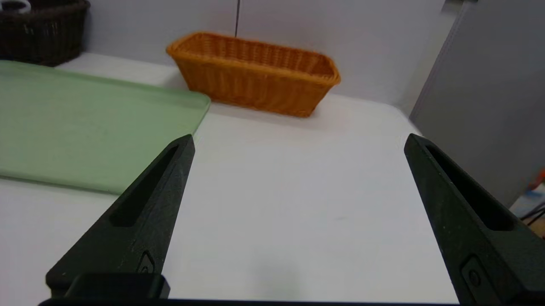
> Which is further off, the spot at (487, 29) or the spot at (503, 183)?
The spot at (503, 183).
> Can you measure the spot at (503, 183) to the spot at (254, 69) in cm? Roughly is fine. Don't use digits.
Eighty centimetres.
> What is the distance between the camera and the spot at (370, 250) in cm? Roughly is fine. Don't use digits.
Twenty-seven centimetres.
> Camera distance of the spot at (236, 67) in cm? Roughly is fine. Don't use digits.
Forty-three centimetres.
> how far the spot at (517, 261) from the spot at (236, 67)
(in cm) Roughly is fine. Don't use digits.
Forty-two centimetres.
